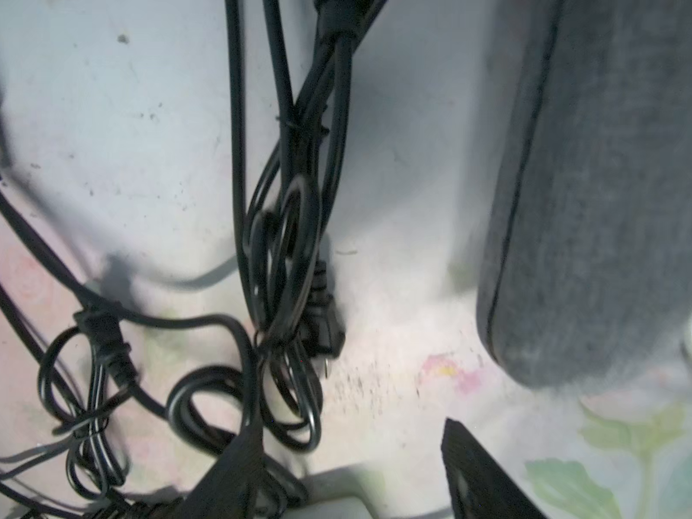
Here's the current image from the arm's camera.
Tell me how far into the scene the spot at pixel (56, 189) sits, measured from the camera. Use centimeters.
15.2 cm
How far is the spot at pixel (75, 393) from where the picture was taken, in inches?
7.7 in
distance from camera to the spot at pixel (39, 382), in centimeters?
16.7 cm
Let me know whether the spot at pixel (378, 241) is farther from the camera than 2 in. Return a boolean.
true
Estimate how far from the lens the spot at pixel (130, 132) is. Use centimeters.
13.4 cm
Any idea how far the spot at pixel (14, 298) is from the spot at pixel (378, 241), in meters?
0.232 m
